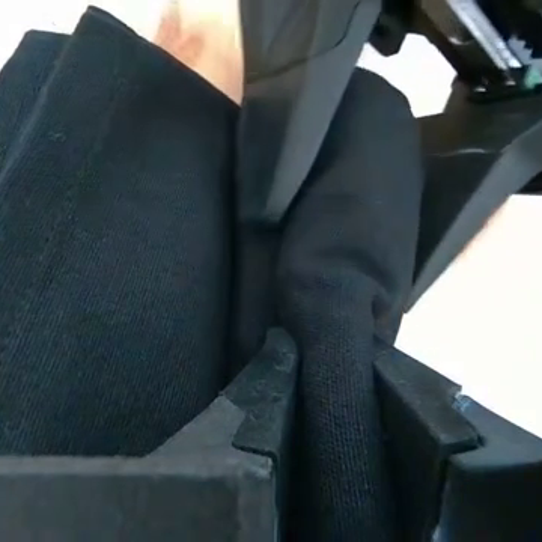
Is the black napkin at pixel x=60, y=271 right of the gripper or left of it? Left
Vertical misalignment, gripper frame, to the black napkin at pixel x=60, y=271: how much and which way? 0.023 meters up
